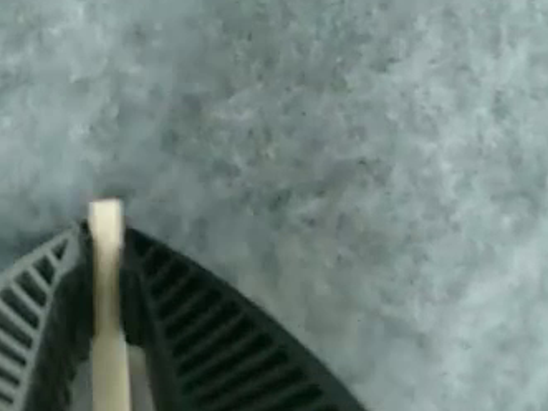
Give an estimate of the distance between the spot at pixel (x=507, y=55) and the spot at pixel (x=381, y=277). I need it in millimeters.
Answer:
51
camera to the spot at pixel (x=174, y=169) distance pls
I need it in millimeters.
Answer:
129
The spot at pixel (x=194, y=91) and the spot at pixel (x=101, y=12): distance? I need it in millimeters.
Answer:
21
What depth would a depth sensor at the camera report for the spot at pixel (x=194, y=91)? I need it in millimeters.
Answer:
128
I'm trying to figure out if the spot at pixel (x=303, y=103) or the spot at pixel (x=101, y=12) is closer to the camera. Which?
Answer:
spot at pixel (x=101, y=12)
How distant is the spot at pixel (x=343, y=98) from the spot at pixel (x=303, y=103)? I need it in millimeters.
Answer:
9
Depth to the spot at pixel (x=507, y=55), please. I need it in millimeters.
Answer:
157
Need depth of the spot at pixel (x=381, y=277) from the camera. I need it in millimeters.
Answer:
155
